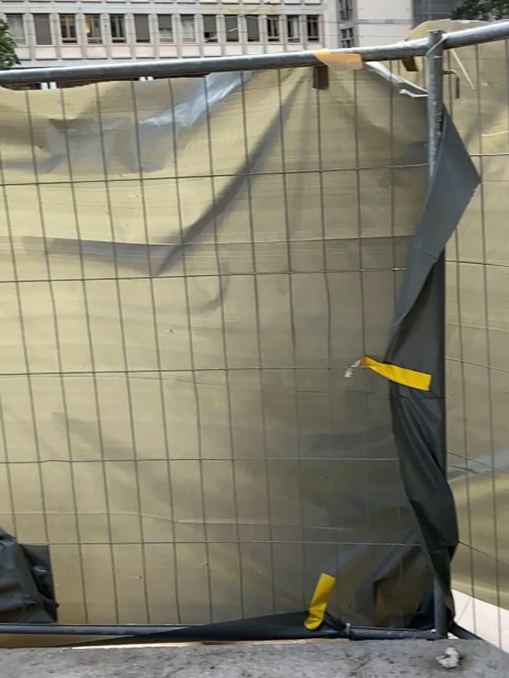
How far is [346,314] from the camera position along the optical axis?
110 inches

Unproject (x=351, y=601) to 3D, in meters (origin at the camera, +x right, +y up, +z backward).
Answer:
(0.31, -0.85, -3.05)

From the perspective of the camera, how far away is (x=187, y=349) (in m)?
3.00

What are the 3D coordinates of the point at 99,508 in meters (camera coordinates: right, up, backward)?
(-0.53, -0.59, -3.29)

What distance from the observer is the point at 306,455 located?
3.01 m

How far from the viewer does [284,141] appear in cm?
268

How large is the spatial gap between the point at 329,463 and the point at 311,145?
39.5 inches

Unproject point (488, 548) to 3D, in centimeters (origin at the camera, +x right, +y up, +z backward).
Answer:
(80, -71, -317)

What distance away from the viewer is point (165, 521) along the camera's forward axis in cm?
322

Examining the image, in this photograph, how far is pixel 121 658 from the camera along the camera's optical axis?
290cm

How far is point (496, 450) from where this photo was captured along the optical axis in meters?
3.07

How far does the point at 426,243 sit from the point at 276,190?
46 cm

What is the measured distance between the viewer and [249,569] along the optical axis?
10.4 ft

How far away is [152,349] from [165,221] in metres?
0.44

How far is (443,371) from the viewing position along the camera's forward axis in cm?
277
